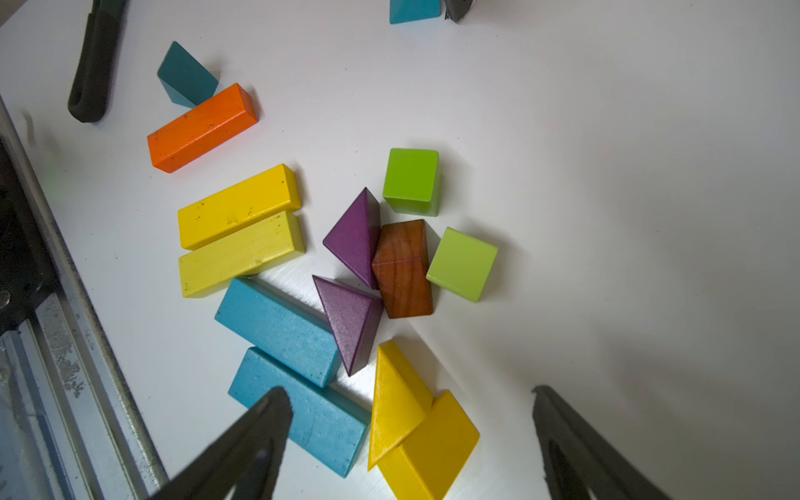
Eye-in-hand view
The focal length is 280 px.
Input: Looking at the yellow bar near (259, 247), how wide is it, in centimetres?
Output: 3.1 cm.
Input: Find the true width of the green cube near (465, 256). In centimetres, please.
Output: 3.0 cm.
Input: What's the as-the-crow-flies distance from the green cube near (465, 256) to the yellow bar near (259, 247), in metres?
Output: 0.139 m.
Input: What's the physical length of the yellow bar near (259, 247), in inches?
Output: 3.6 in.
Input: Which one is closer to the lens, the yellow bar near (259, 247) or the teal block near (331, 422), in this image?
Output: The teal block.
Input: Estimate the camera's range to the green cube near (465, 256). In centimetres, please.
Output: 15.1 cm.
